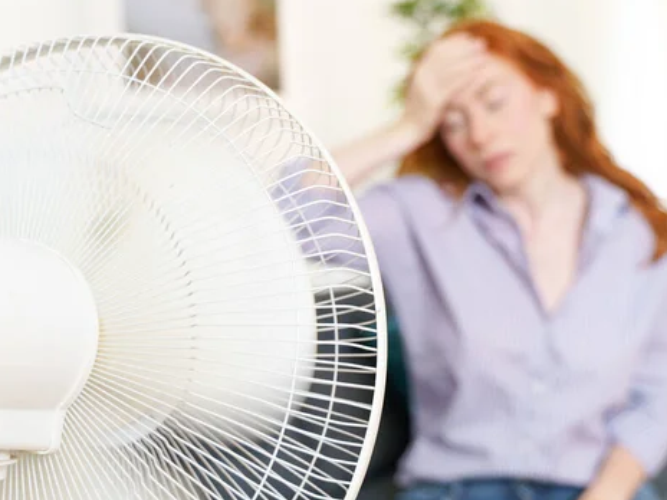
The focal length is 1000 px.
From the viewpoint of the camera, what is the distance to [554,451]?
4.14 ft

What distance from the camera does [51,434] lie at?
62 cm

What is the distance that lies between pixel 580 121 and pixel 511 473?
0.51m

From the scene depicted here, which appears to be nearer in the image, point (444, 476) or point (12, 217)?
point (12, 217)

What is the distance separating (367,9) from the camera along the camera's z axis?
240cm

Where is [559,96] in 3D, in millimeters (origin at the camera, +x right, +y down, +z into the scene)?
(315, -213, 1393)

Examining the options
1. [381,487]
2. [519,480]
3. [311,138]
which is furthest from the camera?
[381,487]

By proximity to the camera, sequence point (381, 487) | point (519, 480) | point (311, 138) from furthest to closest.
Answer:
point (381, 487) → point (519, 480) → point (311, 138)

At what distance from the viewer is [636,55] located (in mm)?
2466

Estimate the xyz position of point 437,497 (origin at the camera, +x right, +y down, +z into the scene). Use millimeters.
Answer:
(129, 307, 1240)

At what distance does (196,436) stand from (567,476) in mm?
738

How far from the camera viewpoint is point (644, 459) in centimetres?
129

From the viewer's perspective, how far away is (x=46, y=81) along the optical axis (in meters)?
0.70

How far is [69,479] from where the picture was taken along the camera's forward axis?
0.64m

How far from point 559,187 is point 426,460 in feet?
1.41

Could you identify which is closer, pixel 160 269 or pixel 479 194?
pixel 160 269

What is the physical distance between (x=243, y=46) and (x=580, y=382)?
1.00 metres

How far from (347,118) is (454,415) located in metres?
1.22

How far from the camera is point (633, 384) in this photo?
4.55 feet

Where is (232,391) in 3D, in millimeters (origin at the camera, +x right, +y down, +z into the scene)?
(-62, 87, 617)

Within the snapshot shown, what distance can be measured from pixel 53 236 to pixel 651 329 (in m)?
0.96

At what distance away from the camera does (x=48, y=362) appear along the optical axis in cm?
60
